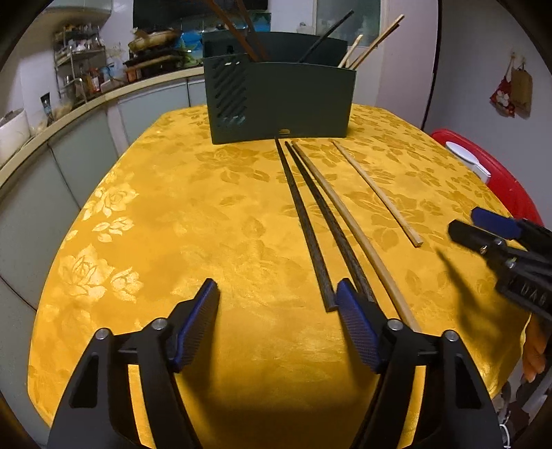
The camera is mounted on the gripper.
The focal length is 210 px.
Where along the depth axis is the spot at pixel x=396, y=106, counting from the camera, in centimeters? Depth: 69.7 cm.
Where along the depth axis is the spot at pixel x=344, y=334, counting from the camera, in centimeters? Depth: 10.6 cm.
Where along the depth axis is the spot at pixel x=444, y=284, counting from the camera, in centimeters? Depth: 12.4 cm.
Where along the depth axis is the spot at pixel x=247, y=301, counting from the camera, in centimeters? Depth: 12.2 cm.
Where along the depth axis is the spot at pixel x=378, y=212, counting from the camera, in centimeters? Depth: 17.9 cm.
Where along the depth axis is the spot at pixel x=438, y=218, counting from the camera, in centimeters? Depth: 17.8 cm.
